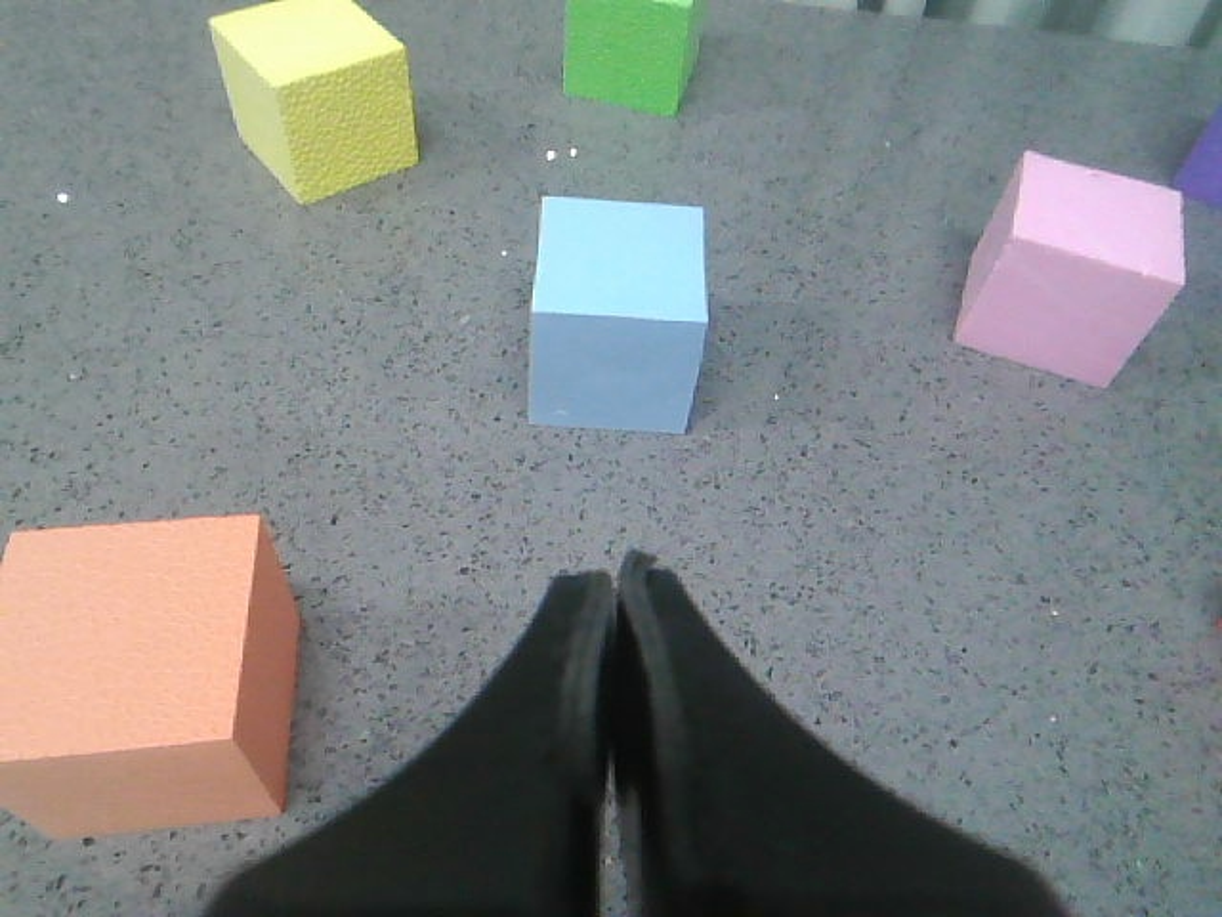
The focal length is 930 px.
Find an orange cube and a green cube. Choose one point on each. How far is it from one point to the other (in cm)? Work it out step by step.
Orange cube: at (136, 669), depth ≈ 21.8 cm
Green cube: at (631, 48), depth ≈ 46.2 cm
Difference across the image ≈ 26.6 cm
Depth difference = 46.2 - 21.8 = 24.4 cm
Total distance = sqrt(difference across the image^2 + depth difference^2) = sqrt(26.6^2 + 24.4^2) = 36.1 cm
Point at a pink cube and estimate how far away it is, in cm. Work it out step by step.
Pixel: (1070, 262)
Opposite edges: (1048, 370), (1107, 173)
Span in the image = sqrt((1107 - 1048)^2 + (370 - 173)^2) = 206 px
Actual span ≈ 8.1 cm
Depth = focal length * actual span / span in the image = 930 * 8.1 / 206 = 36.6 cm
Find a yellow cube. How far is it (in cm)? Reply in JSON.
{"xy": [316, 94], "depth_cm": 38.4}
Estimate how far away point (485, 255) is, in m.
0.41
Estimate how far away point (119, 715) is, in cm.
21.1
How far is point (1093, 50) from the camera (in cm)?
56.3
